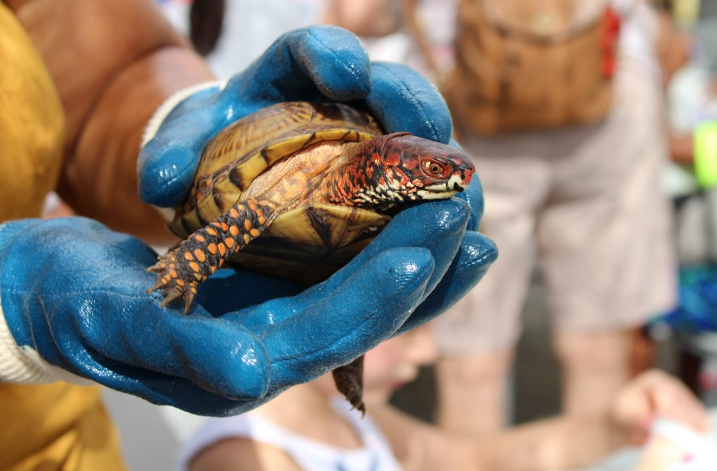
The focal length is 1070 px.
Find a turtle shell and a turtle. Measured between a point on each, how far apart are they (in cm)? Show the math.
Turtle shell: at (298, 226), depth ~ 36.2 cm
Turtle: at (300, 199), depth ~ 38.0 cm
Gap across the image ~ 1.0 cm
Depth gap = 38.0 - 36.2 = 1.8 cm
Straight-line distance = sqrt(gap across the image**2 + depth gap**2) = sqrt(1.0**2 + 1.8**2) = 2.1 cm
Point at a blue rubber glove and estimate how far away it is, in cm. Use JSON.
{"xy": [287, 82], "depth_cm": 38.6}
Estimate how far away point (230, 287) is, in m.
0.370
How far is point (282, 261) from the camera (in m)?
0.367
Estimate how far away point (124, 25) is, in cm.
45.4
